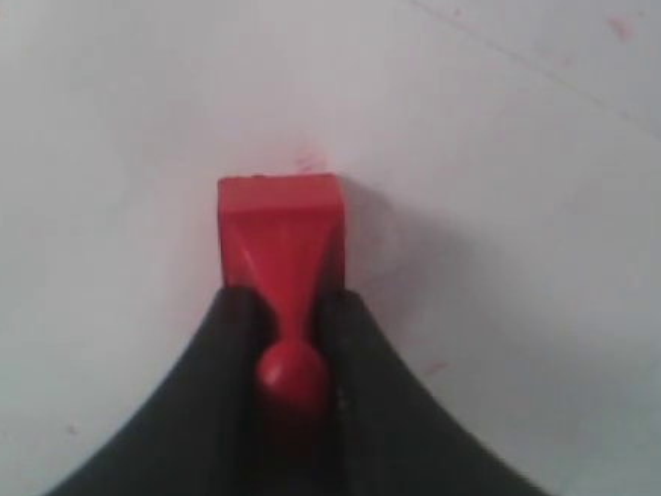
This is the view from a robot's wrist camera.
closer to camera (pixel [617, 313] vs the red stamp at [280, 227])	The red stamp at [280, 227].
closer to camera (pixel [286, 380] vs the white paper at [106, 139])	Pixel [286, 380].
closer to camera (pixel [613, 32] vs pixel [583, 339])	Pixel [613, 32].
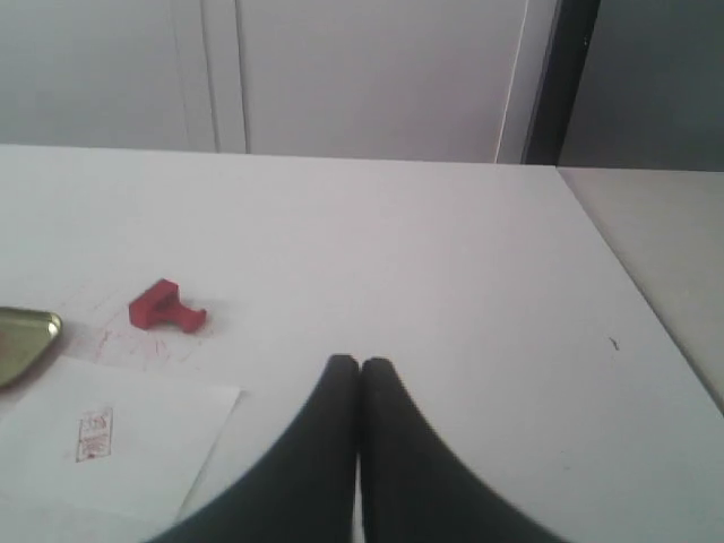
closer to camera (the stamp at [165, 309] vs the paper at [125, 441])	The paper.
closer to camera (pixel [710, 388] vs pixel [187, 162])	Pixel [710, 388].
closer to camera (pixel [444, 339] vs pixel [430, 260])	Pixel [444, 339].
